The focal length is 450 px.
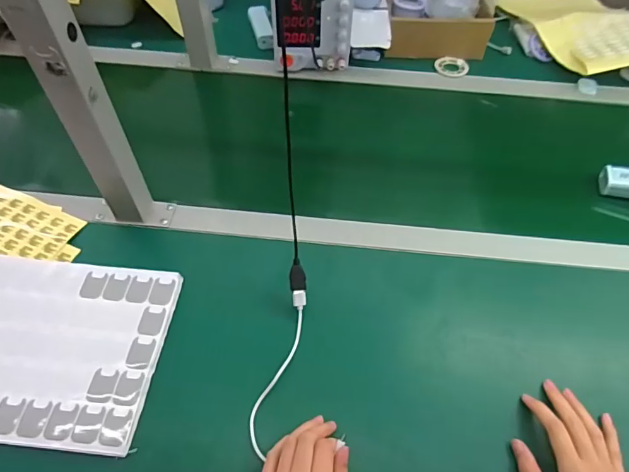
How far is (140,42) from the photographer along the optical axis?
0.855 metres

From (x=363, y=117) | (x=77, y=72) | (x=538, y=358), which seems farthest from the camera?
(x=363, y=117)

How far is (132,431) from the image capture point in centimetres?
42.6

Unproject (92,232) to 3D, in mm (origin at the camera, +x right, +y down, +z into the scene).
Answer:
(-281, -4, 572)

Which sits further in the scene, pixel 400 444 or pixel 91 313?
pixel 91 313

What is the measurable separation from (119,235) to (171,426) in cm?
25.5

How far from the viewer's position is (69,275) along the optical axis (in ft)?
1.714

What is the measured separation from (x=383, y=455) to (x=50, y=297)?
0.398m

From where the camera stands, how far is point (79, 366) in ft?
1.515

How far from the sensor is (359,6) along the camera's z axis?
79.2cm

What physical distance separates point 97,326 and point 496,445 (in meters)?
0.429

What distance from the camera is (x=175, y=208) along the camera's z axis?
1.960 ft

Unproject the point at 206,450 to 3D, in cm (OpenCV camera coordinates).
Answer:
(-10.3, 20.5, 42.6)

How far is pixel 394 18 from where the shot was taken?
2.649 ft

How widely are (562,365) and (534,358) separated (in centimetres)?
3.0

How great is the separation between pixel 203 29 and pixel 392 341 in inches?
22.99

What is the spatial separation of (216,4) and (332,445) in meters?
0.863

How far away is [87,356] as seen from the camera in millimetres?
468

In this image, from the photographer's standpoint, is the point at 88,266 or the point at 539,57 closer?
the point at 88,266

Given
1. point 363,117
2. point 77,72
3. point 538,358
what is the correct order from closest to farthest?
1. point 77,72
2. point 538,358
3. point 363,117

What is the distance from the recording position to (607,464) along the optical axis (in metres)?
0.388

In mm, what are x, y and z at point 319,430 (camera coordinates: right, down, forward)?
(5, 176, 400)

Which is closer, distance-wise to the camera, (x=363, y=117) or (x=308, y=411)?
(x=308, y=411)
